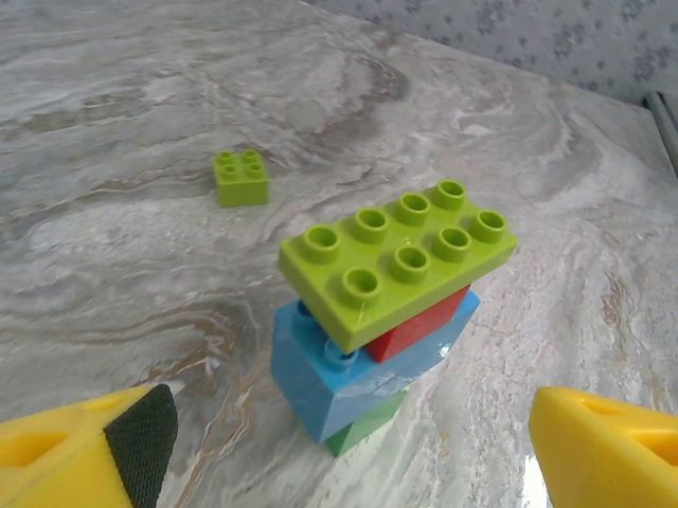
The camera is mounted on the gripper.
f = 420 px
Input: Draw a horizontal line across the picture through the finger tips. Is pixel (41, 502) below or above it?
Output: below
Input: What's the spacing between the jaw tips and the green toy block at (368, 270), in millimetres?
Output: 32 mm
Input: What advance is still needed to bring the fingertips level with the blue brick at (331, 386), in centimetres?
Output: 1.7 cm
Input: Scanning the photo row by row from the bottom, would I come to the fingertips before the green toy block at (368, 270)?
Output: yes
